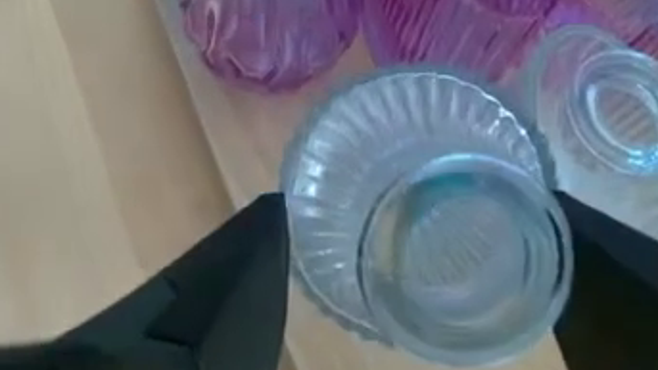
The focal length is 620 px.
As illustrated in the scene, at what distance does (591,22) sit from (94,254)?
0.198 metres

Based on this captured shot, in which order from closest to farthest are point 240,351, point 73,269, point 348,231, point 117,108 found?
point 240,351 → point 348,231 → point 73,269 → point 117,108

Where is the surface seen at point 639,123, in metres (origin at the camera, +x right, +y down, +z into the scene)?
(0.078, -0.015, 0.152)

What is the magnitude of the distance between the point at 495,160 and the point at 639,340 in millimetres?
30

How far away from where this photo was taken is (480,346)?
0.297 feet

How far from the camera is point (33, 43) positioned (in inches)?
10.56

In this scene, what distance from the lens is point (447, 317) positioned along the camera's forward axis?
91 millimetres

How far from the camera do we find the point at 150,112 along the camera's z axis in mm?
265

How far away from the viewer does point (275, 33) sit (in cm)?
19.0

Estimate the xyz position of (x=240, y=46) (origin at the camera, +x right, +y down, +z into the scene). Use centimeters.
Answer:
(-2.7, -4.3, 19.1)

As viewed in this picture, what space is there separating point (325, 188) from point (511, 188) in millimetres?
29

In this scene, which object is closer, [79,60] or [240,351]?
[240,351]

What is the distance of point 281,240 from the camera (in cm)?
9.2

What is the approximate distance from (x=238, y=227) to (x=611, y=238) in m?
0.052

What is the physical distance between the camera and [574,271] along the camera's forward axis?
0.089 metres

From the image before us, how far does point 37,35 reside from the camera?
270 mm

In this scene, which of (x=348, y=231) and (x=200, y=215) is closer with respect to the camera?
(x=348, y=231)

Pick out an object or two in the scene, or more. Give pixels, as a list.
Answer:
- clear ribbed vase [430, 238]
